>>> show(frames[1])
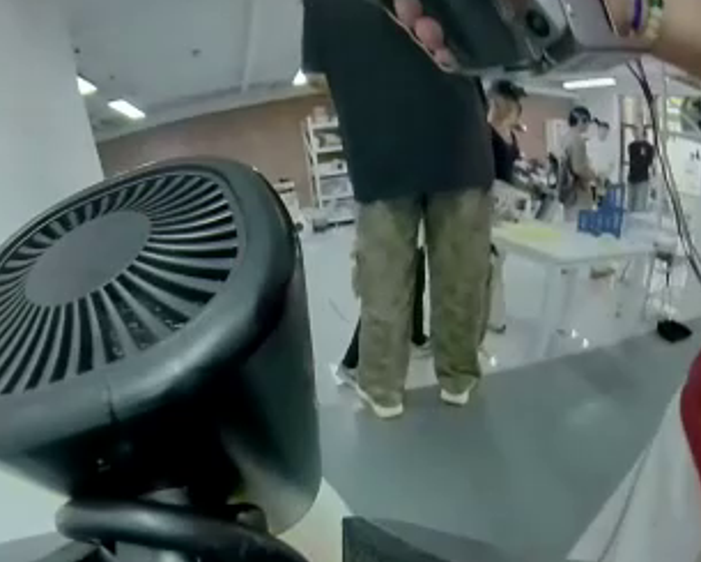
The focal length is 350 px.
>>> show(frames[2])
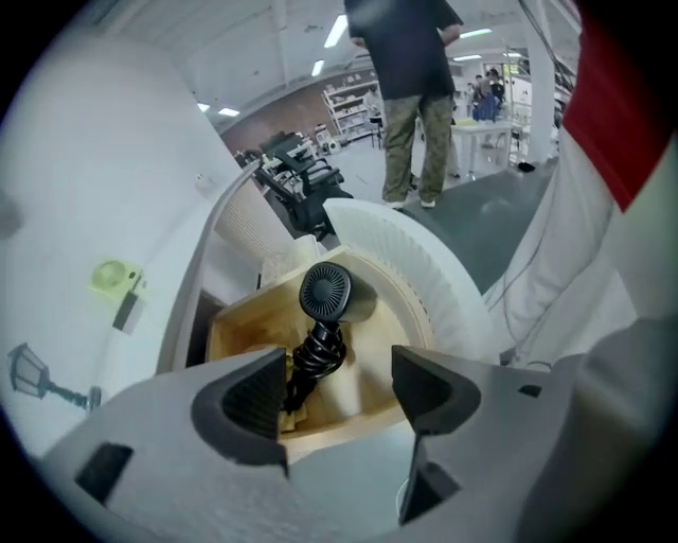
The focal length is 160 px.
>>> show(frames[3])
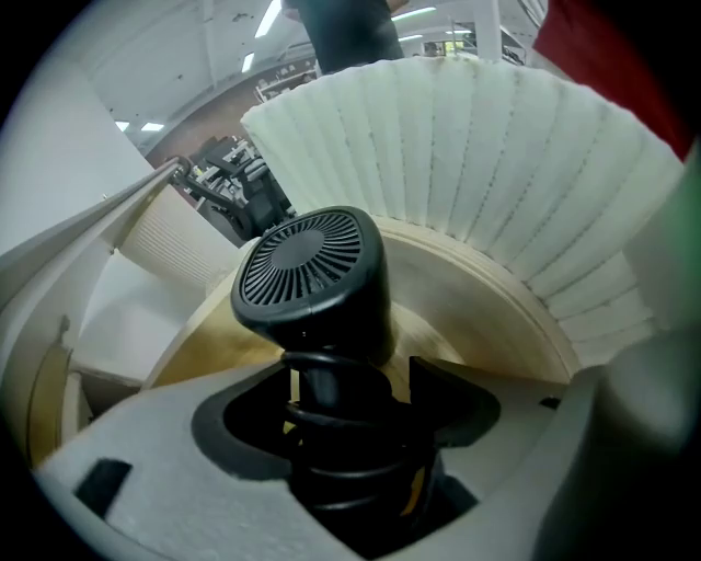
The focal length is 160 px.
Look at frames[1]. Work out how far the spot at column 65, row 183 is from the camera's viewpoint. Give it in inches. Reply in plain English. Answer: Estimated at 49.7 in.
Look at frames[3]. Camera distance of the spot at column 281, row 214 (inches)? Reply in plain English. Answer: Roughly 47.8 in.
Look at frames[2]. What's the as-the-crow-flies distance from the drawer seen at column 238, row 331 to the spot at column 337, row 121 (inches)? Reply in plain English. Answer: Straight line: 267.1 in.
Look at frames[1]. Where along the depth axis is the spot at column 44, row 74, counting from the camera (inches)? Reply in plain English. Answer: The depth is 45.9 in.
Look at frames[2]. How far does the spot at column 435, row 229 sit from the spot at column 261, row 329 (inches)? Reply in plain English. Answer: Roughly 52.9 in.
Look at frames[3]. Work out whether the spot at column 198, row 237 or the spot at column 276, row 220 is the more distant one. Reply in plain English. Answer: The spot at column 276, row 220 is further.
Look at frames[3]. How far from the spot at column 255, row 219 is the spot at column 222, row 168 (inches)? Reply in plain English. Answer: About 33.1 in, straight-line.
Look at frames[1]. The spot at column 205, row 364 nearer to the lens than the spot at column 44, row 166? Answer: Yes.
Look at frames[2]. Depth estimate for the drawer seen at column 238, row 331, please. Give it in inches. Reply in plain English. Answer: I'd say 11.7 in.
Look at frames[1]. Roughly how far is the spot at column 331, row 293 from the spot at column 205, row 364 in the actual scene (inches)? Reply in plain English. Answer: That's roughly 136.6 in.
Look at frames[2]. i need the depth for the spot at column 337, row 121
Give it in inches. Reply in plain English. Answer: It's about 173.8 in away.
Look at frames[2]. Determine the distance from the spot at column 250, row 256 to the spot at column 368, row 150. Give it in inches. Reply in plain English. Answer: About 176.9 in apart.
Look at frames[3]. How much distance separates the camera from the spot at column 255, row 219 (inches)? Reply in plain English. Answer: Depth: 43.4 in.
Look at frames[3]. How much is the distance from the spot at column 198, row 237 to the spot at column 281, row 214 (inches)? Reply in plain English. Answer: Looks like 33.0 in.
